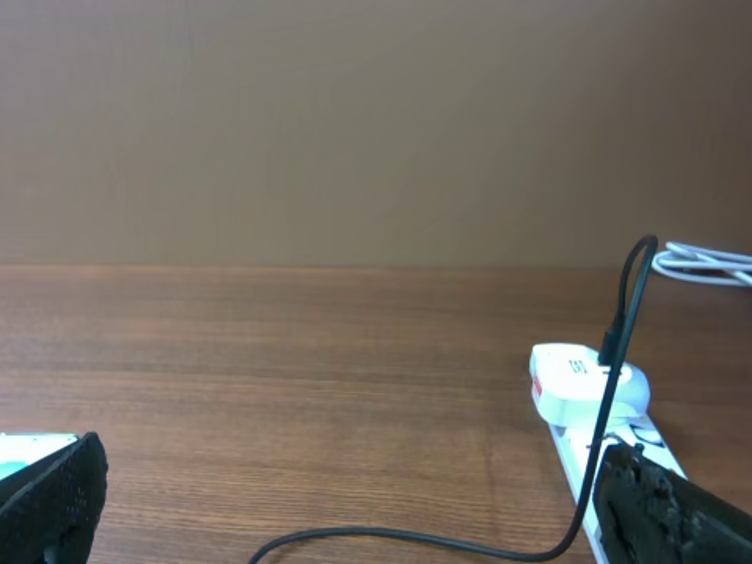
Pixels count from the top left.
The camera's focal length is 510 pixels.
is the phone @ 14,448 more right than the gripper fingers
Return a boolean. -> false
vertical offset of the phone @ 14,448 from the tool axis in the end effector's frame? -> 18.1 cm down
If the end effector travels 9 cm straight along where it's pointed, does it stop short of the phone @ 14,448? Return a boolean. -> true
